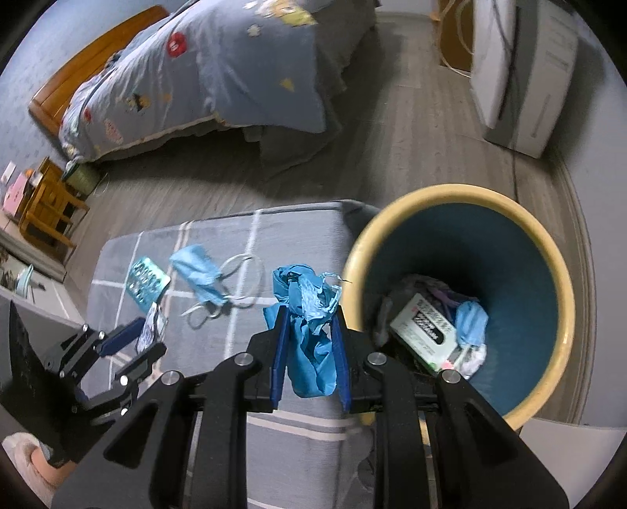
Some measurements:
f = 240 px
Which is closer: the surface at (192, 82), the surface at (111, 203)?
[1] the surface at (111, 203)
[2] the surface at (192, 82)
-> 2
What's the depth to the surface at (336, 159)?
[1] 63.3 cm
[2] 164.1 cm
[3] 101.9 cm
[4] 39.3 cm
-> 1
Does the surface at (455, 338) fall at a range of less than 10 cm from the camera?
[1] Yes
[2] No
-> 2
